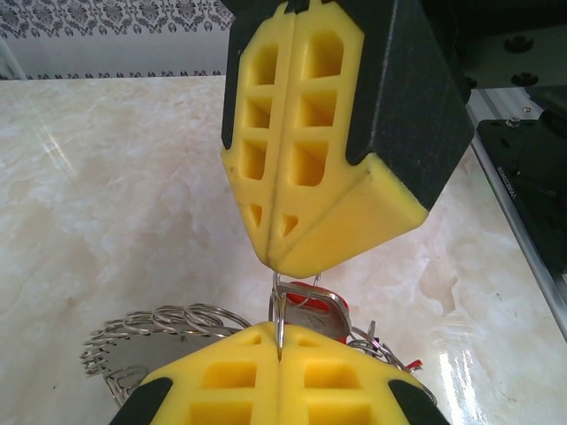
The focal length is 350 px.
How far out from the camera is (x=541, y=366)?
22.0 centimetres

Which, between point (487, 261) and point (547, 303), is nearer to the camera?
point (547, 303)

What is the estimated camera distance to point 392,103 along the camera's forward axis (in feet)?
0.22

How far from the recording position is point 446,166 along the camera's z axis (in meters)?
0.09

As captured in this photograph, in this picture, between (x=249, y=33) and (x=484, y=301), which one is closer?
(x=249, y=33)

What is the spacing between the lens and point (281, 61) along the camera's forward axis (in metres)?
0.08

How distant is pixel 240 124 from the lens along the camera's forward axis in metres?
0.10

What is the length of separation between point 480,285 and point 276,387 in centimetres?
25.3

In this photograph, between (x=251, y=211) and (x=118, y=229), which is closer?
(x=251, y=211)

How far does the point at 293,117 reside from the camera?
8.1 cm

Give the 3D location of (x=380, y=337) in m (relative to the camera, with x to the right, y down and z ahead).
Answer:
(0.071, 0.084, 0.240)

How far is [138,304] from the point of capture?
0.883 feet

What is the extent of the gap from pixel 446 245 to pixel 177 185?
26.0 centimetres

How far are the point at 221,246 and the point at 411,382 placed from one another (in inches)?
9.86

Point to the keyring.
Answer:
[164,320]

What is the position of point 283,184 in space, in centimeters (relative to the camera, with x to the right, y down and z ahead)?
(0.2, -0.7, 8.3)

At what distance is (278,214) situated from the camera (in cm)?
8.5

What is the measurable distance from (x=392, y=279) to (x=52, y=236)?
30.5cm
